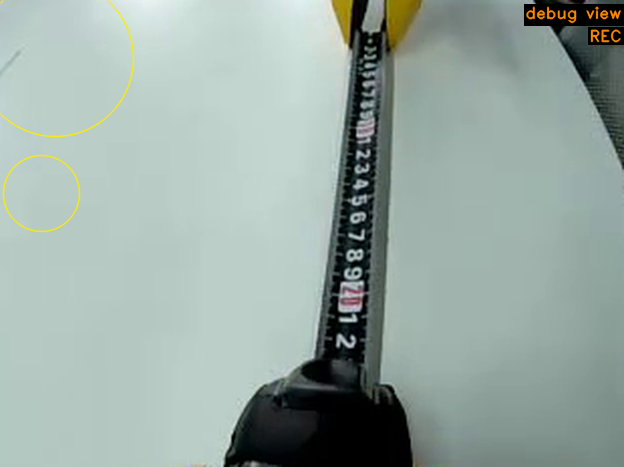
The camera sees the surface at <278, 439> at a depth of 8.1 centimetres.
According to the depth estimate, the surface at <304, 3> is 34.9 centimetres from the camera.
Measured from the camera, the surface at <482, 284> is 18.5 centimetres away.
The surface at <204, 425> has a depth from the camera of 16.0 centimetres.
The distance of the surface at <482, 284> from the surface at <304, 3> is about 29.8 centimetres.
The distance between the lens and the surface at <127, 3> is 41.6 centimetres.
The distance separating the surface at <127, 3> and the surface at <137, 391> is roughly 44.5 centimetres.
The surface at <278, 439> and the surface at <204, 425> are 9.5 centimetres apart.
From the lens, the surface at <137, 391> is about 17.0 centimetres away.
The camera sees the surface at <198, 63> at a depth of 30.6 centimetres.
